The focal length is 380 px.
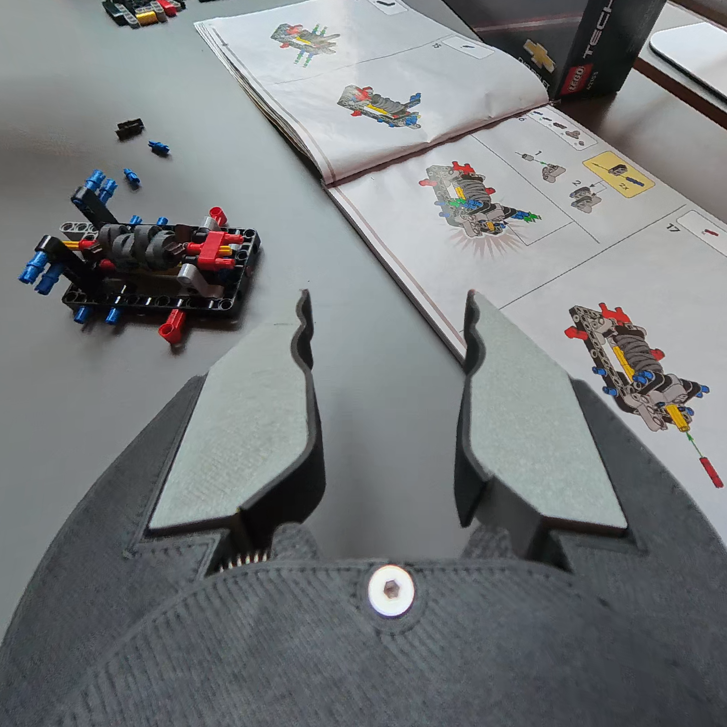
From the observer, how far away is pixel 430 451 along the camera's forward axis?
168 mm

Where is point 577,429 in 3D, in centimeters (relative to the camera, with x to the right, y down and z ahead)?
(4.4, 1.3, 7.7)

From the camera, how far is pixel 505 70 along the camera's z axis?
26.6 centimetres

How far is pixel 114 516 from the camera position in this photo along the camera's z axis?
0.07m

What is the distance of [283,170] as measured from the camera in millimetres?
249

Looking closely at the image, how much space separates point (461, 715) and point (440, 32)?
0.44 meters

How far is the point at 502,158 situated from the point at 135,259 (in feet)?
0.75

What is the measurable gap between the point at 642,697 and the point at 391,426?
0.13m

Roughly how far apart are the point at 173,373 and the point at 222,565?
0.481 ft

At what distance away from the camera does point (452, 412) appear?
0.572 feet

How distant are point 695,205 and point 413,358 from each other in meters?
0.21

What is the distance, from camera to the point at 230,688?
1.83 inches

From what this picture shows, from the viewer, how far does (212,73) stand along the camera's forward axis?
0.993 ft

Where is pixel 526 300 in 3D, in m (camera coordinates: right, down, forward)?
(0.087, -0.035, 0.193)

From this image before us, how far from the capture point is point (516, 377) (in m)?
0.09

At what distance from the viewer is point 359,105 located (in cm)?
26.8

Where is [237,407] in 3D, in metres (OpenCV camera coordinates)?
(-0.027, 0.009, 0.086)

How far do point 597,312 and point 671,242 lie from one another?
0.248 ft
